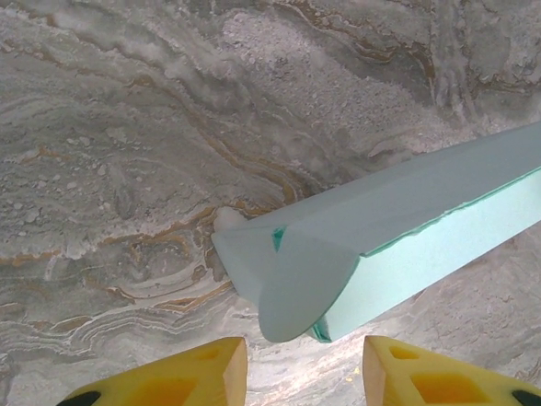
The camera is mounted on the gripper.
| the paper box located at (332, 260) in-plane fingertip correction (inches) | 0.3 to the right; 0.9 up |
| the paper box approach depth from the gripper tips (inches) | 0.4 |
